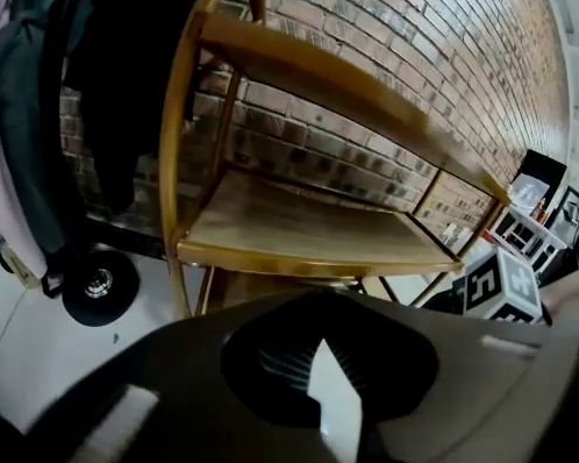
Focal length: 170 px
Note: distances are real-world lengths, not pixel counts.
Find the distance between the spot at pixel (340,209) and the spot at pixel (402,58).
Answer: around 490mm
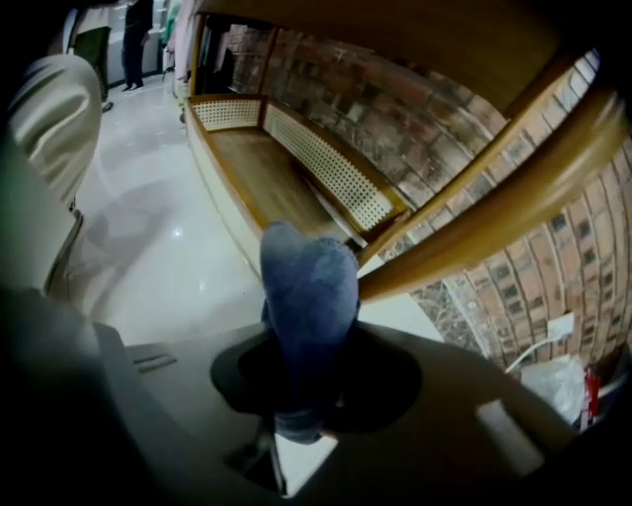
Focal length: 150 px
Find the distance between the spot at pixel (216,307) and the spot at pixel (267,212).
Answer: around 239mm
